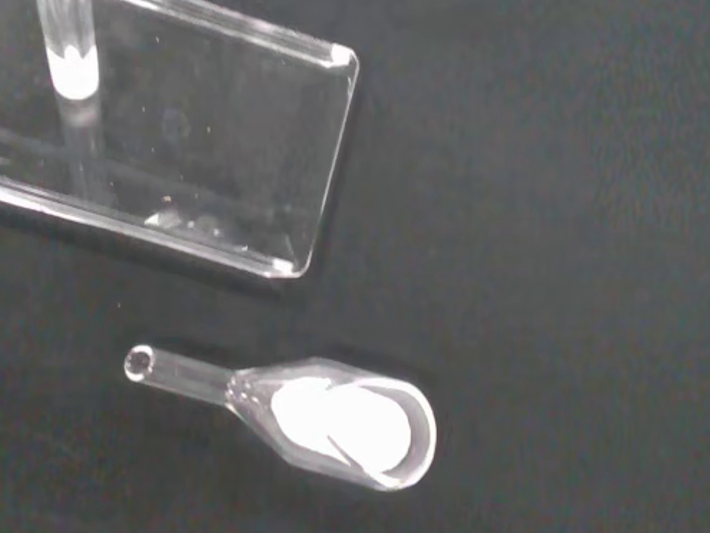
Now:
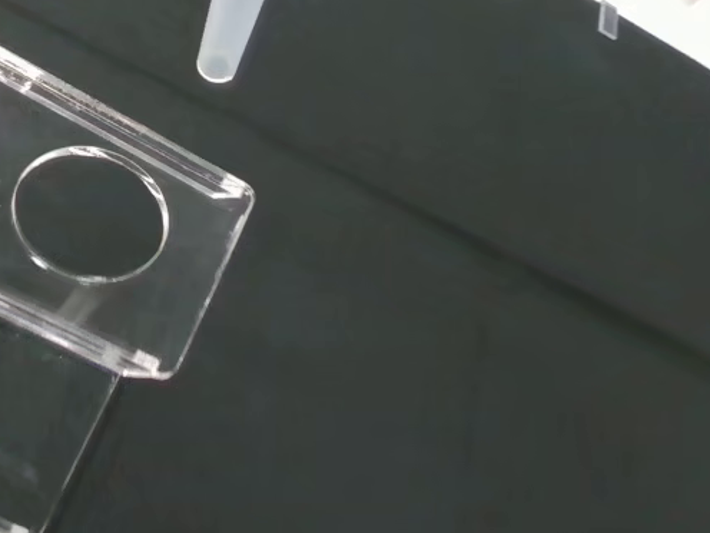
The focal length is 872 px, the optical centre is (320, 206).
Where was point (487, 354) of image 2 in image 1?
out of view
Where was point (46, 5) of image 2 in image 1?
out of view
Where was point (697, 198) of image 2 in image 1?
out of view
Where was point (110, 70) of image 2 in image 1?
out of view
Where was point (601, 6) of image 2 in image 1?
out of view
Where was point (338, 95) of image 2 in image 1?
out of view
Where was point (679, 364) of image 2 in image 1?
out of view
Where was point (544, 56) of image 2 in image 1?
out of view
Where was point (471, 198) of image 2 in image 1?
out of view
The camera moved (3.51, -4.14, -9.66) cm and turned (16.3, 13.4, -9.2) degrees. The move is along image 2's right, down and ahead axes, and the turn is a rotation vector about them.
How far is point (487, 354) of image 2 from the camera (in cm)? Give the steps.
In image 1: out of view, so can't triangulate
Estimated depth ≈ 55.2 cm
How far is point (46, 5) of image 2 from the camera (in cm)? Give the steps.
In image 1: out of view, so can't triangulate
Estimated depth ≈ 53.2 cm
